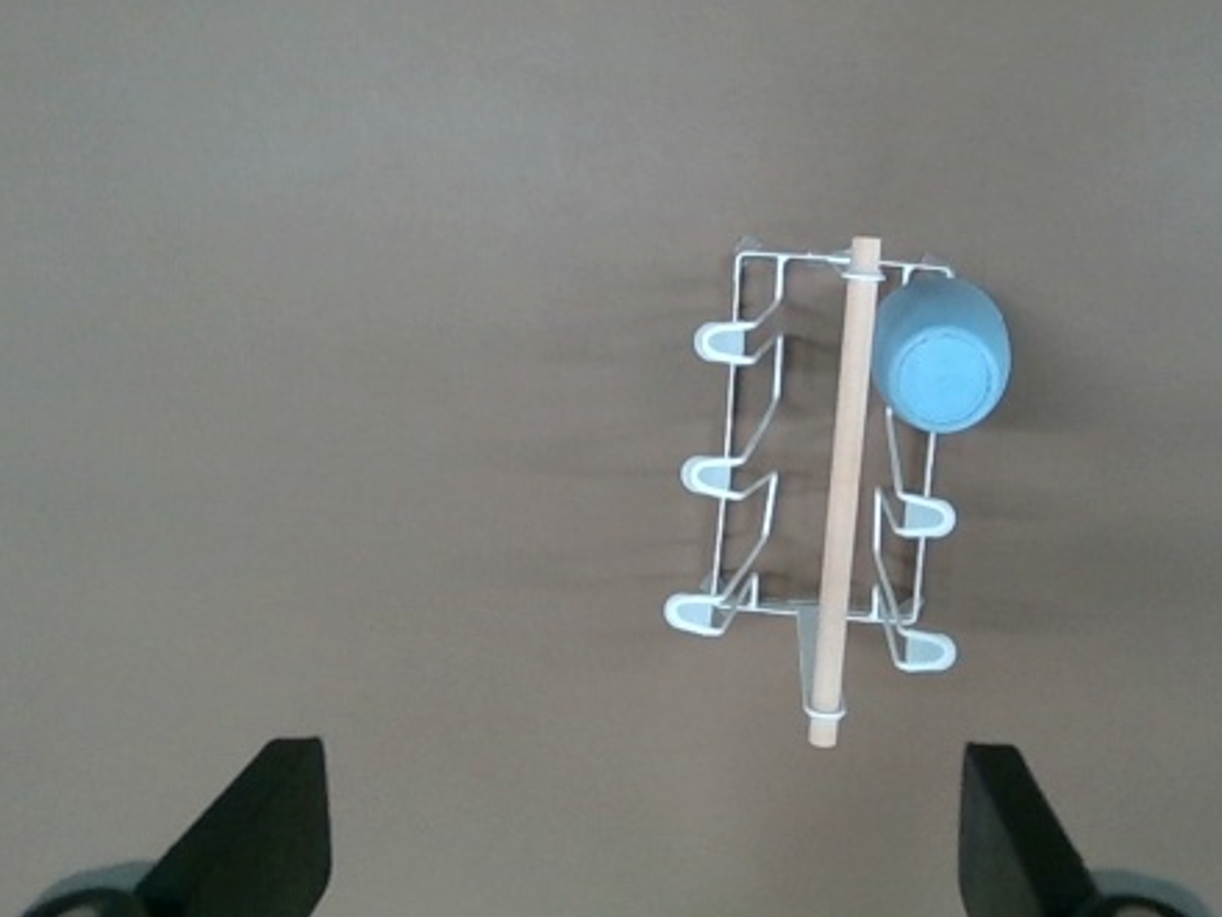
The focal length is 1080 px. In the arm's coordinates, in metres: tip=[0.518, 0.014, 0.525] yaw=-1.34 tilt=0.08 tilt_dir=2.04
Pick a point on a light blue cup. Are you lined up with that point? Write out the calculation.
Light blue cup: pixel (940, 362)
Going straight down, the gripper lands at: (760, 409)
Error right in the picture ≈ 0.093 m
Error up in the picture ≈ 0.040 m
Picture right, in the arm's axes = (cos(yaw), sin(yaw)) = (cos(-1.34), sin(-1.34)) = (0.229, -0.973)
Picture up, in the arm's axes = (-sin(yaw), cos(yaw)) = (0.973, 0.229)
Move = error right · picture right + error up · picture up = 0.093 · (0.229, -0.973) + 0.040 · (0.973, 0.229) = (0.060, -0.081) m
New position = tip + move = (0.518, 0.014) + (0.060, -0.081) = (0.578, -0.067) m
Length of the move = √(0.060² + (-0.081)²) = 0.101 m
Lined up (within 0.02 m)? 0.101 ≥ 0.02, so no
